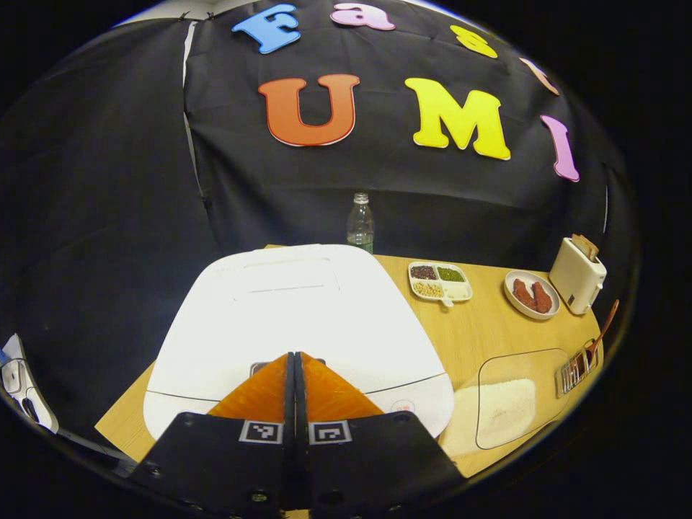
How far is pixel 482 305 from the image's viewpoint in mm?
434

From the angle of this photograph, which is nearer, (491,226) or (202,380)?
(202,380)

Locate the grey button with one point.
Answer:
(258, 367)

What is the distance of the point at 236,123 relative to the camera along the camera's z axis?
0.53 meters

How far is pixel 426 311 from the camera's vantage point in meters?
0.43

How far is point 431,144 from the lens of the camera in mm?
551

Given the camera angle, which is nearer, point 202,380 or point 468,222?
point 202,380

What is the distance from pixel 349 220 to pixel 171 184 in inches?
21.92

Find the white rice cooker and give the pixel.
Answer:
(297, 310)

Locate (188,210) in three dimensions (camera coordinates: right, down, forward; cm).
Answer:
(-49.9, -18.5, 60.0)

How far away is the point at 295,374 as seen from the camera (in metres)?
0.12

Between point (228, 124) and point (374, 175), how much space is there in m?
0.49

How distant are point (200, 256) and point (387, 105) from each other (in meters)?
0.82

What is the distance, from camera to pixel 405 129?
0.54 metres

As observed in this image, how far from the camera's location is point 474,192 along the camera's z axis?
603 mm

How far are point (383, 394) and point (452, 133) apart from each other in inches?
27.85

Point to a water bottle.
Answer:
[360, 223]

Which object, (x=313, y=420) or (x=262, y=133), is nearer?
(x=313, y=420)

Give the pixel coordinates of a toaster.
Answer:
(577,265)

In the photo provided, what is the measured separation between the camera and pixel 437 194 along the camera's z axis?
624 millimetres

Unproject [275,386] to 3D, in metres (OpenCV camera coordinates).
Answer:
(-0.034, 0.077, 0.101)
